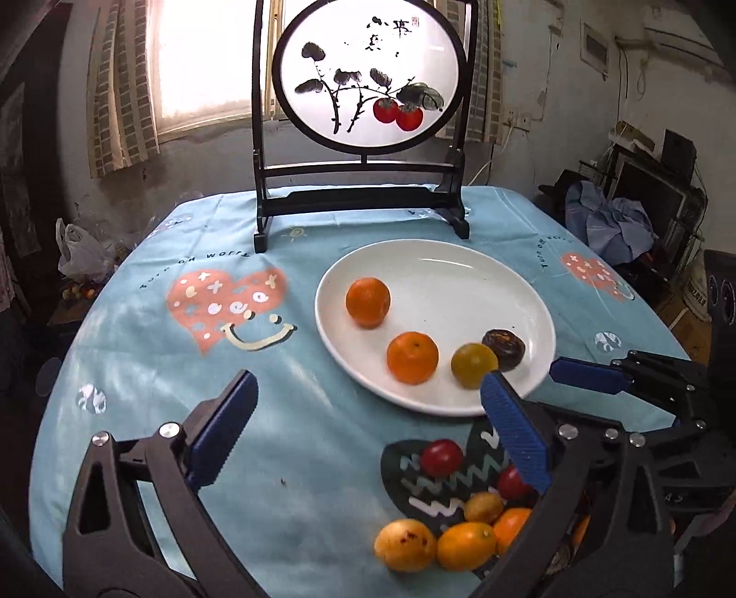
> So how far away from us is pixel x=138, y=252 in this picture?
0.368 m
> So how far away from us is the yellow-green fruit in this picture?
0.217 m
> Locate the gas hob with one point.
No gas hob in this image
